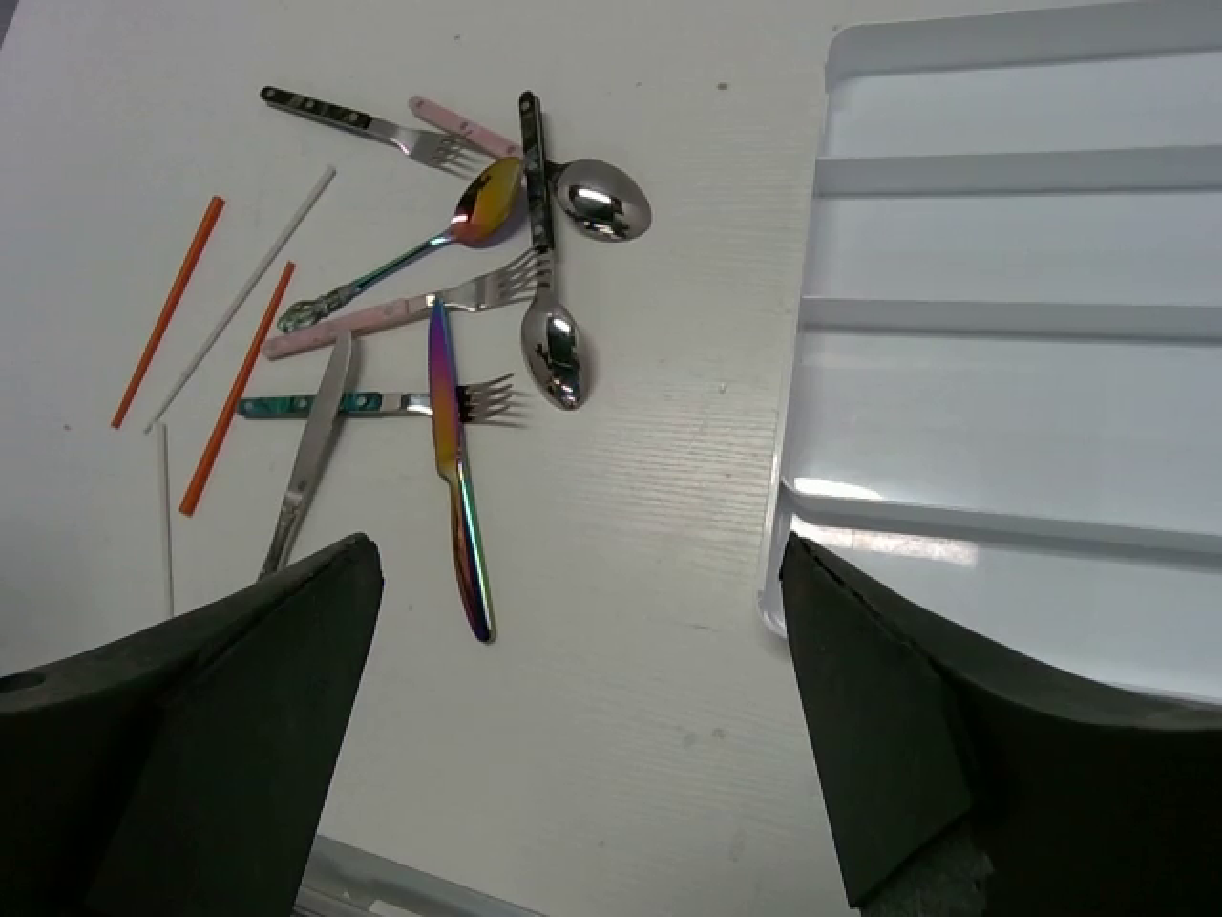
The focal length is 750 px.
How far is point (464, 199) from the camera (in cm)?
47.4
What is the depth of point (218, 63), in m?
0.604
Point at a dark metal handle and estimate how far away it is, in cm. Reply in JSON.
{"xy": [527, 104], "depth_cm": 47.5}
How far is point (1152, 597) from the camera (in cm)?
32.8
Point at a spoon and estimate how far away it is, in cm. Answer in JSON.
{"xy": [485, 205], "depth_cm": 46.3}
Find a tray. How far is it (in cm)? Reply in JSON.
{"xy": [999, 438], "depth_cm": 36.1}
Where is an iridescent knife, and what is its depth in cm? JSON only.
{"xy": [443, 373], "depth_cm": 46.2}
